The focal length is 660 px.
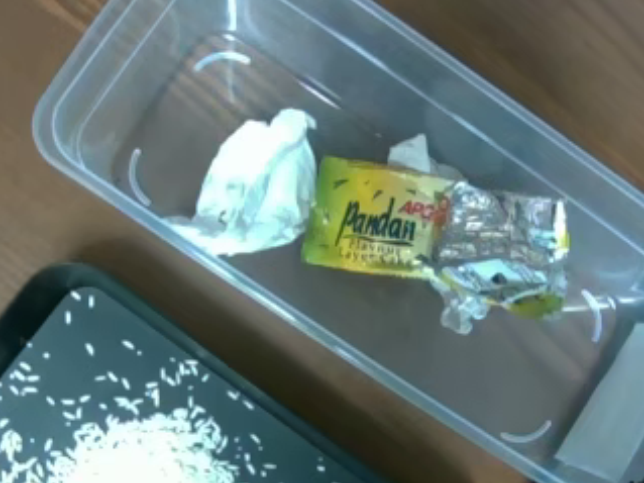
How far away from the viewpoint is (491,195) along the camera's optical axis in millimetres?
326

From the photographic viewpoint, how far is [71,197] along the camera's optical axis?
1.153 feet

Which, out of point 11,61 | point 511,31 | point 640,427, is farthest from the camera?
point 511,31

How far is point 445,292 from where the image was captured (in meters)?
0.333

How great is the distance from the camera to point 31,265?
0.343 metres

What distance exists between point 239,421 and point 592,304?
0.719 ft

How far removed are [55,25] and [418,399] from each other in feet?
0.907

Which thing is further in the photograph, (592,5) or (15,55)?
(592,5)

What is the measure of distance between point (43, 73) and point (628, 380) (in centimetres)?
35.8

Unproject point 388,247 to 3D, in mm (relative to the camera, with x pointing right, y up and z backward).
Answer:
(33, -3, -331)

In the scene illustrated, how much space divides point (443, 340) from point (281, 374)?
0.310 ft

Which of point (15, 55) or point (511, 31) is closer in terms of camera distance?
point (15, 55)

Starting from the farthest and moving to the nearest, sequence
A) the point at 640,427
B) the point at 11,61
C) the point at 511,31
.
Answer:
the point at 511,31 > the point at 11,61 > the point at 640,427

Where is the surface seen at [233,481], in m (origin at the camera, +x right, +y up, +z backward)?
(-0.047, -0.128, -0.342)

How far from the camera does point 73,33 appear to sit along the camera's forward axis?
36.3 centimetres

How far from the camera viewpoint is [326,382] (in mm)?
360

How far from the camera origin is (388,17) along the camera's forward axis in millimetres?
286

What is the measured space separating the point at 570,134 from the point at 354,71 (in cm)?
15.1

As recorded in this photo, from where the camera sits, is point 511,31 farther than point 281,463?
Yes

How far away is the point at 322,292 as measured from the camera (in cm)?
36.6

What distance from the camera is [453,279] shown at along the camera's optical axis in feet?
0.915

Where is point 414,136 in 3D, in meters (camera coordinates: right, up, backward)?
(0.050, 0.056, -0.357)

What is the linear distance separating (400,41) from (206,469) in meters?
0.234
